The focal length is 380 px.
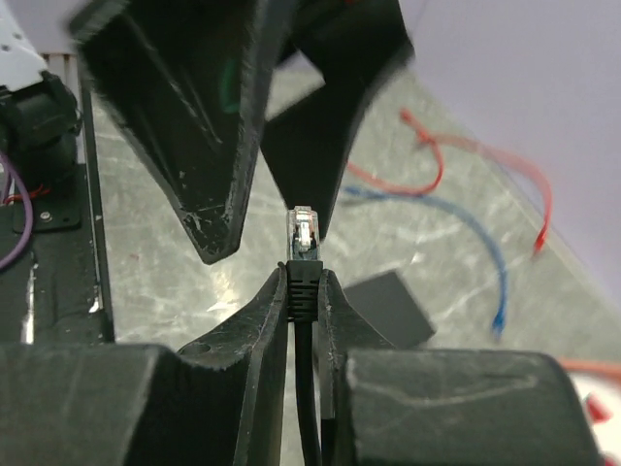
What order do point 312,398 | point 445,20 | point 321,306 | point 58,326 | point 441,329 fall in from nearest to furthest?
point 321,306, point 312,398, point 58,326, point 441,329, point 445,20

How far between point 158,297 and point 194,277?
0.159 ft

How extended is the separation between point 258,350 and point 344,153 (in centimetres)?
15.0

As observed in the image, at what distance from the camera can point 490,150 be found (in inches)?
31.76

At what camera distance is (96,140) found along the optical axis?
22.63 inches

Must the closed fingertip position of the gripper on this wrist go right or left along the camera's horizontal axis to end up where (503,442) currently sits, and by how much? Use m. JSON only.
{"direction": "right", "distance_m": 0.020}

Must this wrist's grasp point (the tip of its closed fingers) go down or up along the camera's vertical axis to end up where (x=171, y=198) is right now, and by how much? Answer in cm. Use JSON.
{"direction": "up", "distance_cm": 3.0}

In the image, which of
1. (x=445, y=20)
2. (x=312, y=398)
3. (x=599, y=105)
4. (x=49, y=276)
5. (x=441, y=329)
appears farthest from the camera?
(x=445, y=20)

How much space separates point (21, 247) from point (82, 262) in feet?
0.21

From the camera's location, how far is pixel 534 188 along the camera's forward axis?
2.420ft

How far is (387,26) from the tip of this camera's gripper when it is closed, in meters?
0.13

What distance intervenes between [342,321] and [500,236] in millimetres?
649

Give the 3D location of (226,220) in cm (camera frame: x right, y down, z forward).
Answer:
(-3.0, -0.3, 12.5)

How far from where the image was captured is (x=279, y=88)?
2.538 ft

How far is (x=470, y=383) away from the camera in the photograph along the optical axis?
32 mm

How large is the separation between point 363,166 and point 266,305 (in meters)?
0.61

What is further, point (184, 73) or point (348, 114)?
point (348, 114)

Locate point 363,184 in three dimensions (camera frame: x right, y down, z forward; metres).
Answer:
(0.078, -0.079, 0.656)

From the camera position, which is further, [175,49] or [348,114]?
[348,114]

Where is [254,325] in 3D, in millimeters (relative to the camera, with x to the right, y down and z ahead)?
(-15, 22, 90)

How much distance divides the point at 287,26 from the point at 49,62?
737 millimetres

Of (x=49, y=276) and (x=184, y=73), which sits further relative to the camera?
(x=49, y=276)

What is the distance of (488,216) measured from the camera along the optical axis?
2.255 ft

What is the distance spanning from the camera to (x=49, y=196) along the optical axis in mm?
485

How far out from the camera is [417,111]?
0.85m

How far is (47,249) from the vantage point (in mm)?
450

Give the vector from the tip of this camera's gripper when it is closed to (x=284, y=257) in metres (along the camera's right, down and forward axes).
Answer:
(-0.040, 0.018, 0.379)
